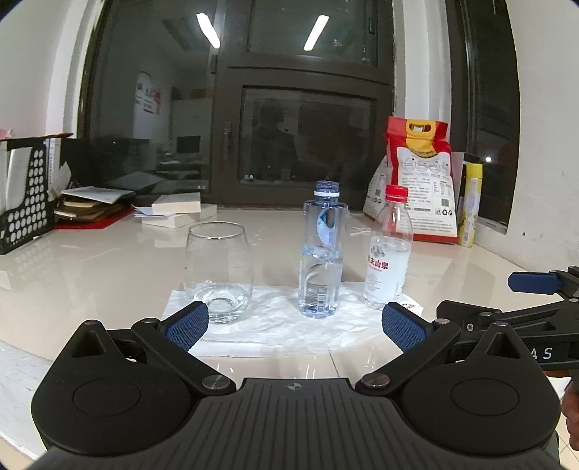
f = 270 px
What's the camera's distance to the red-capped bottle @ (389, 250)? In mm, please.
about 343 mm

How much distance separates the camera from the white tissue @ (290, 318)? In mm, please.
about 342 mm

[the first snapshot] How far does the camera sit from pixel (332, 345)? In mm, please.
about 292 mm

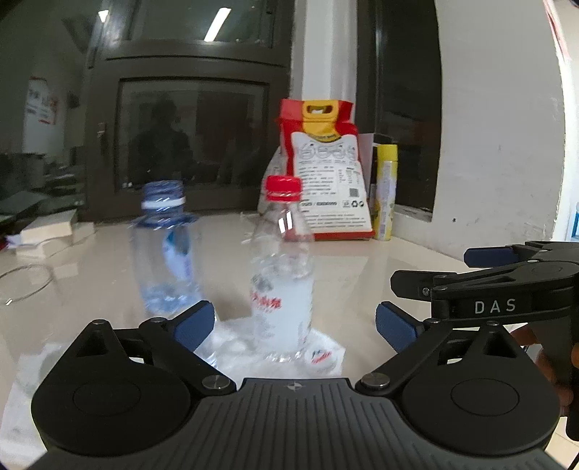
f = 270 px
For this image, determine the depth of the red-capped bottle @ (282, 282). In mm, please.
about 225 mm

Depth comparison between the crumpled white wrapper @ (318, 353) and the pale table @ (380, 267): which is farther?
the pale table

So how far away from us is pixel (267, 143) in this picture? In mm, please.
about 936 mm

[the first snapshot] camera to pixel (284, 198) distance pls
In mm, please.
about 1034 mm

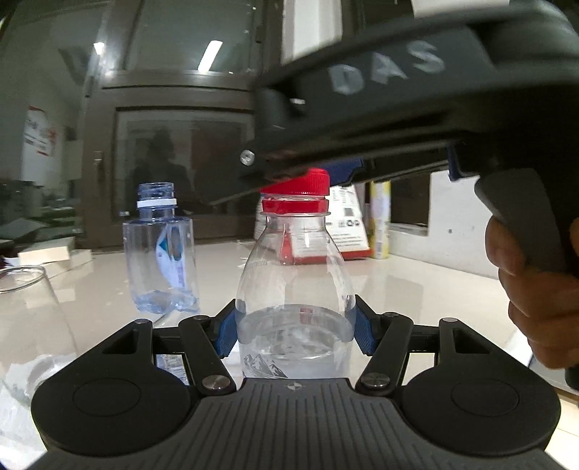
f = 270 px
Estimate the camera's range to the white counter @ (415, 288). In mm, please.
about 451 mm

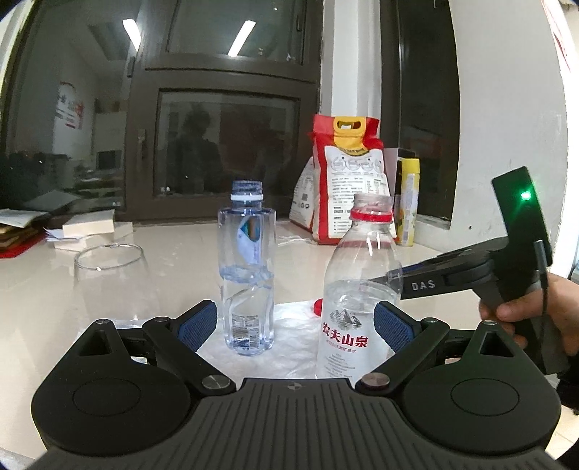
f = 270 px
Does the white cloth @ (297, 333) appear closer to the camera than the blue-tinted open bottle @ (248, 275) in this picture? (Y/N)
N

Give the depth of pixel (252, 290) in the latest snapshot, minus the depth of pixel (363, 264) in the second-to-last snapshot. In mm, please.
-376 mm

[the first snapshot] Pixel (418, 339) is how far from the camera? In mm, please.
about 104 mm

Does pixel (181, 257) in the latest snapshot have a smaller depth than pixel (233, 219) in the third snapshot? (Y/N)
Y

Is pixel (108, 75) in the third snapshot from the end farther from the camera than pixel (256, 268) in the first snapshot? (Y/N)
Y

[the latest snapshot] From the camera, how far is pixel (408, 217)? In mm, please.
about 699 mm

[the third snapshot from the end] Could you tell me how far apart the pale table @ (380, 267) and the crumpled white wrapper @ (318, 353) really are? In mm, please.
about 304 mm

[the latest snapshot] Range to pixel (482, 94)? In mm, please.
about 488 mm

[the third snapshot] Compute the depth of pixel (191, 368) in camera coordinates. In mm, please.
about 65 mm

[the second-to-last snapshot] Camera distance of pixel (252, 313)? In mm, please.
about 110 mm

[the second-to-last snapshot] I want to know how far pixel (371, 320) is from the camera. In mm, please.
about 108 mm

